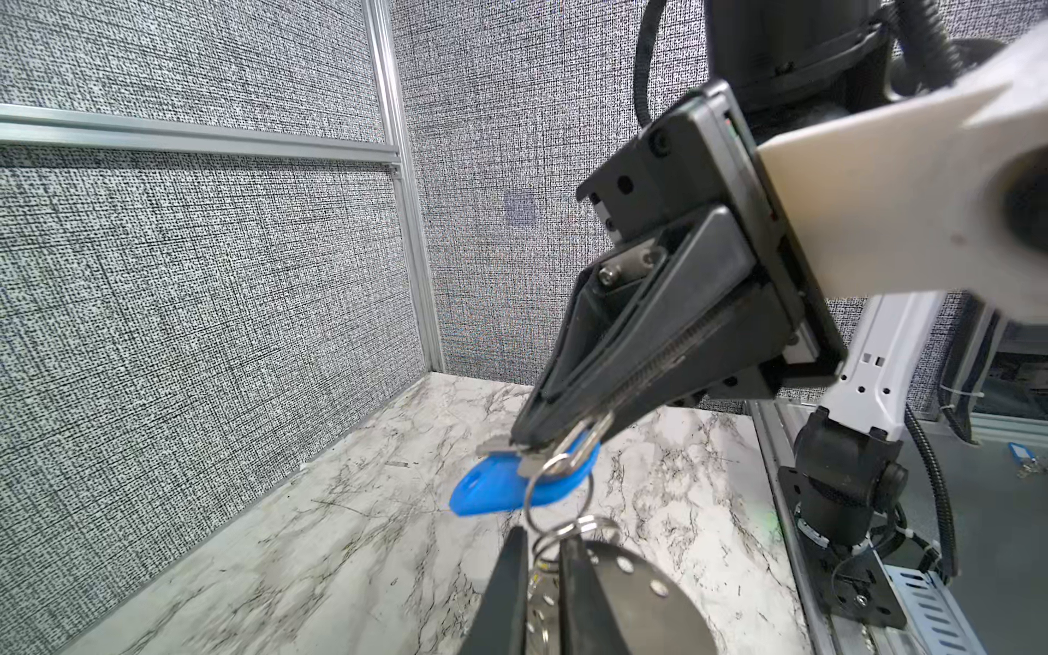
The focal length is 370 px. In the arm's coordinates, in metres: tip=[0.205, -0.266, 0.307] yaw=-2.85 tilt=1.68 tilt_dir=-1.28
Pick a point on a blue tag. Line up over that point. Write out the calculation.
Blue tag: pixel (493, 487)
Where the gripper would land: (536, 548)
Error right in the image: about -0.011 m
Error up in the image: about 0.008 m
Image right, in the arm's axes = (cos(yaw), sin(yaw)) = (cos(-2.85), sin(-2.85)) = (-0.958, -0.287)
Image up, in the arm's axes = (-sin(yaw), cos(yaw)) = (0.287, -0.958)
Move = error right * image right + error up * image up = -0.011 * (-0.958, -0.287) + 0.008 * (0.287, -0.958) = (0.013, -0.005) m
Goal = tip + move = (0.205, -0.266) + (0.013, -0.005) = (0.218, -0.271) m
Distance to move = sqrt(0.013^2 + (-0.005)^2) = 0.014 m
Lined up already (within 0.02 m)? 0.014 < 0.02, so yes
